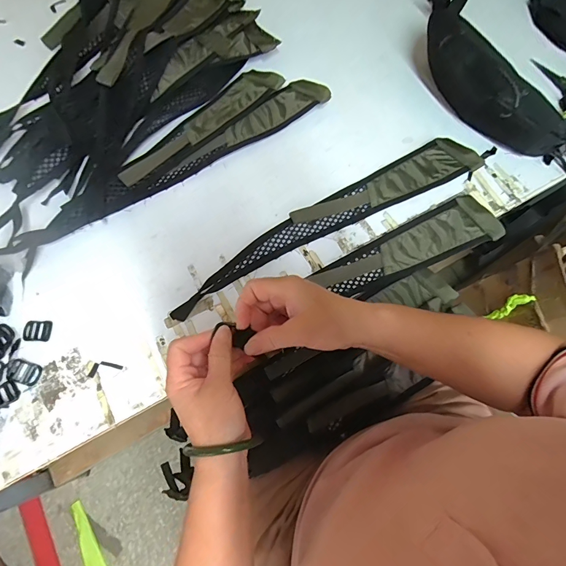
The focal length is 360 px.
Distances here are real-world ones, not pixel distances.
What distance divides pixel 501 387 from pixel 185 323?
36.5cm

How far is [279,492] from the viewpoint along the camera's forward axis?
1.502ft

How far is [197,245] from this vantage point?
50.4 cm

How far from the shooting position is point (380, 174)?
542mm

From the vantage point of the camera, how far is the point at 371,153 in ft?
1.813

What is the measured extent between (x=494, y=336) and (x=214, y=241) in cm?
36.0

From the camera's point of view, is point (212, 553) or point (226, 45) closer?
point (212, 553)

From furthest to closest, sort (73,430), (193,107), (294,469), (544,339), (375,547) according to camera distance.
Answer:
(193,107)
(294,469)
(73,430)
(544,339)
(375,547)

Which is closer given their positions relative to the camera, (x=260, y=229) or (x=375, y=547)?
(x=375, y=547)

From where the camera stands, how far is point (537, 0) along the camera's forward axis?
2.087 feet

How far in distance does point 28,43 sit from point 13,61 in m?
0.041

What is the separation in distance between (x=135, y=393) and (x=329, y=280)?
0.289m

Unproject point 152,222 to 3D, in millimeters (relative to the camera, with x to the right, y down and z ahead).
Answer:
(-186, -86, 507)

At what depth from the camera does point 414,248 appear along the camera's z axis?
0.506 meters

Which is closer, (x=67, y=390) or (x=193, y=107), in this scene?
(x=67, y=390)

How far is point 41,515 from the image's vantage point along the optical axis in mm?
1016

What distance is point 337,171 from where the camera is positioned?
54.8cm

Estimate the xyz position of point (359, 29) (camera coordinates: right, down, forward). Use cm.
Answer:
(13.5, -44.7, 62.7)

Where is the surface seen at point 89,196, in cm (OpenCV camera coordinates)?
(-26.8, -12.1, 49.5)

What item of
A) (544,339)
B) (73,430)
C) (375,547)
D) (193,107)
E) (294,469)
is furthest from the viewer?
(193,107)

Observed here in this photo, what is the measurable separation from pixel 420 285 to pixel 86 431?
1.616ft

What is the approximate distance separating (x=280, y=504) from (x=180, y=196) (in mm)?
439

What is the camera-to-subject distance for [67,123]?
0.504 meters
